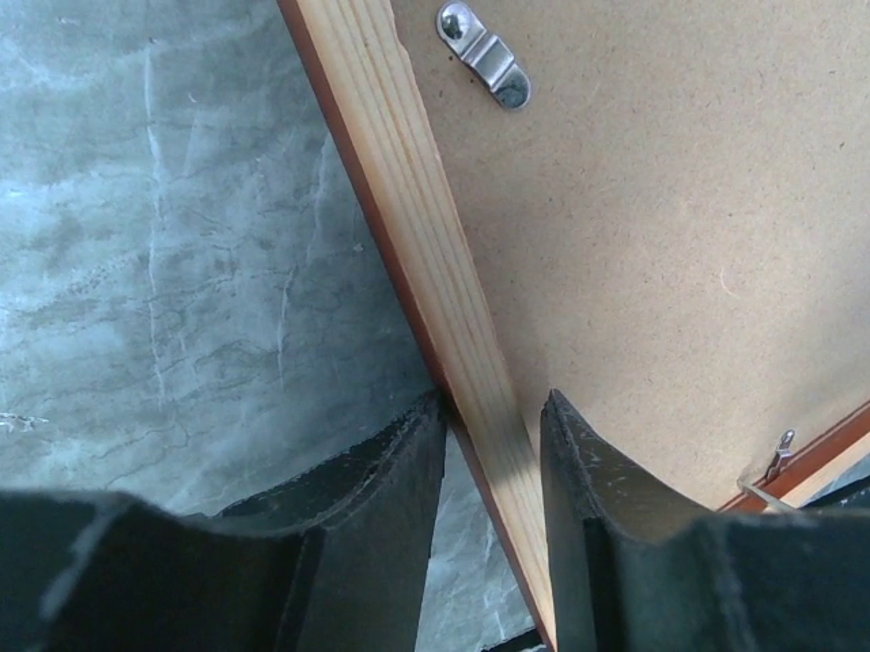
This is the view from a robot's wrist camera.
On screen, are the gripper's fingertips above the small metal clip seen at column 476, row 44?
no

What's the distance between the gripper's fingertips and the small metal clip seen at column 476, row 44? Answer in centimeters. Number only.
8.1

